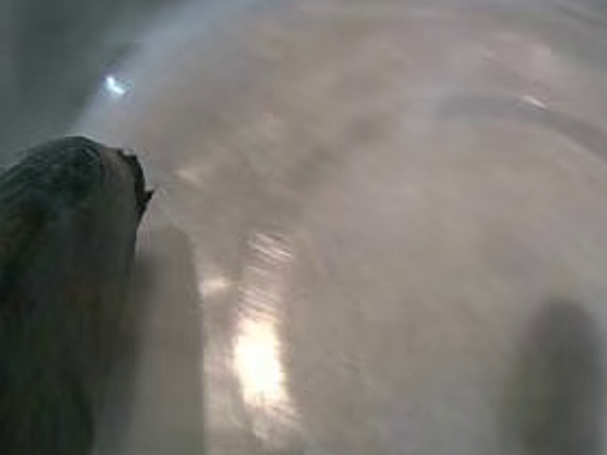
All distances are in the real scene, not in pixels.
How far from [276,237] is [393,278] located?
1.8 cm

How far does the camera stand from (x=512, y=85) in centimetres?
14.2

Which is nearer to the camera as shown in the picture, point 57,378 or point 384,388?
point 57,378

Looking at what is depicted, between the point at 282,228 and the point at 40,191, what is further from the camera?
the point at 282,228

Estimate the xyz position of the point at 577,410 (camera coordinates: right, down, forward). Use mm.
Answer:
(39, 26, 124)

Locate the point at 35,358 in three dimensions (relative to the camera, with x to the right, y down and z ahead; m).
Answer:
(-0.021, 0.010, 0.075)

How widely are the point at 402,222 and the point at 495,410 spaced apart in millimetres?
31

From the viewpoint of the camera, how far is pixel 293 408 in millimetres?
120

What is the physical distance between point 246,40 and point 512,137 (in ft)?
0.151

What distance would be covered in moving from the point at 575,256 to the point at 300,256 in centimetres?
4.3

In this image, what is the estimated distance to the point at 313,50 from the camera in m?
0.139

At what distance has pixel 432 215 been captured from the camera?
13.3cm

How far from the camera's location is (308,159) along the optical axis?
0.136m

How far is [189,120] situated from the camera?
5.25 inches

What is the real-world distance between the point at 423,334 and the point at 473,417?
0.013 metres

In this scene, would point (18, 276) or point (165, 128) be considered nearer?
point (18, 276)

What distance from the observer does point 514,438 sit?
0.122 meters

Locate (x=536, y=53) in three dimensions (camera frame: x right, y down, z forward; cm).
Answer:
(3.9, -2.9, 14.2)

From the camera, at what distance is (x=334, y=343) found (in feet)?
0.408

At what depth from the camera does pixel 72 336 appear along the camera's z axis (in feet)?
0.270

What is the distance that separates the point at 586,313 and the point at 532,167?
0.025 metres
